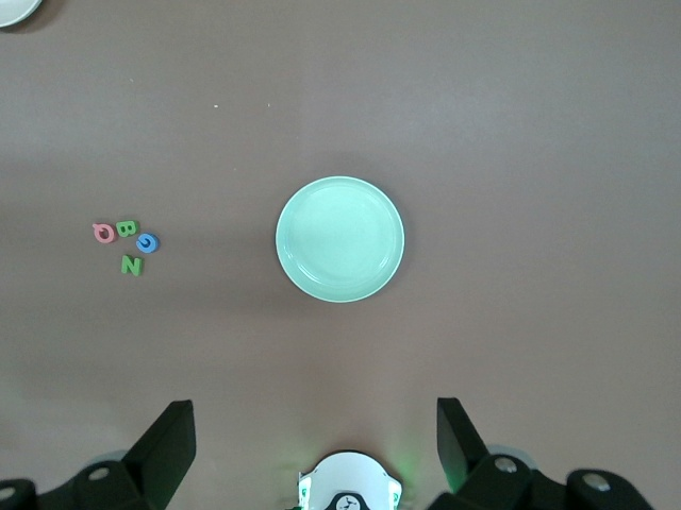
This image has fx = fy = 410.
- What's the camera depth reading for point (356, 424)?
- 73.4 cm
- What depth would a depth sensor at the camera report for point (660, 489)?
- 73.2 cm
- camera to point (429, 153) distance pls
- 62.5 cm
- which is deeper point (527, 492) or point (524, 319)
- point (524, 319)
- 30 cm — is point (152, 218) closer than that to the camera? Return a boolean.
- false
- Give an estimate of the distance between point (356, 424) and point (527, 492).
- 68.5 cm
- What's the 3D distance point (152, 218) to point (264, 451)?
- 46.2 cm
